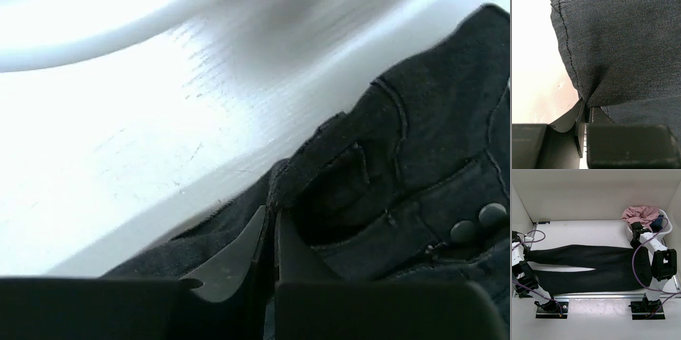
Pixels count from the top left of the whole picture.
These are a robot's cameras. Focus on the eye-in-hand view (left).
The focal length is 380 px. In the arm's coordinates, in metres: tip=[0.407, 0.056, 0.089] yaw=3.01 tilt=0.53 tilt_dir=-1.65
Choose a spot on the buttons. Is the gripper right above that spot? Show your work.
Buttons: pixel (494, 214)
Going straight down, the gripper lands at: (279, 154)
Error right in the image ≈ 0.128 m
Error up in the image ≈ -0.030 m
Image right, in the arm's axes = (cos(yaw), sin(yaw)) = (cos(3.01), sin(3.01)) = (-0.991, 0.131)
Image up, in the arm's axes = (-sin(yaw), cos(yaw)) = (-0.131, -0.991)
Move = error right × image right + error up × image up = 0.128 × (-0.991, 0.131) + (-0.030) × (-0.131, -0.991) = (-0.123, 0.046) m
New position = tip + move = (0.407, 0.056) + (-0.123, 0.046) = (0.284, 0.102) m
Distance to move = √((-0.123)² + 0.046²) = 0.131 m
Lined up (within 0.02 m)? 0.131 ≥ 0.02, so no
